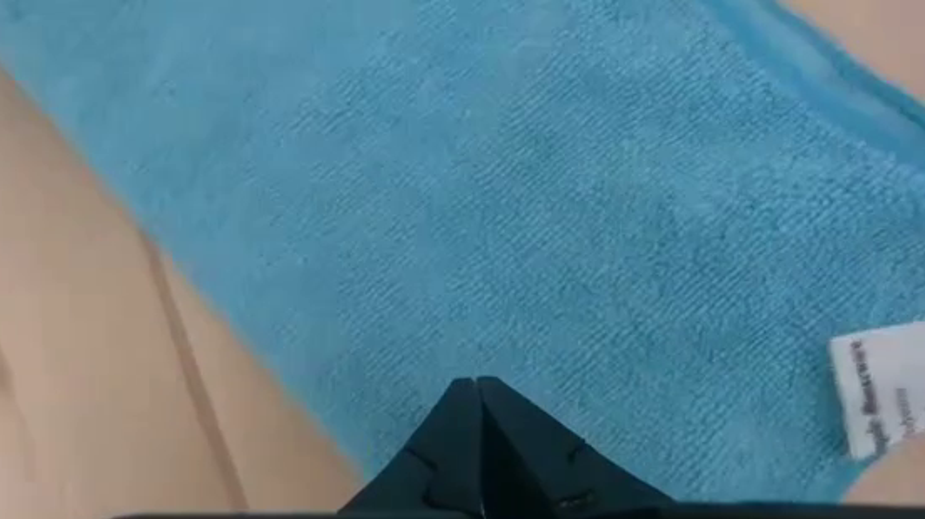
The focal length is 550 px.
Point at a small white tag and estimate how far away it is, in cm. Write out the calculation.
Location: (892, 389)
Edge pixels: (889, 327), (910, 433)
Size in the image = sqrt((910 - 889)^2 + (433 - 327)^2) = 108 px
Actual size: about 2.3 cm
Distance from the camera = focal length * actual size / size in the image = 550 * 2.3 / 108 = 11.7 cm
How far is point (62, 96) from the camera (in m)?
0.136
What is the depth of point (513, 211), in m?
0.124
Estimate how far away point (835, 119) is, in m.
0.124
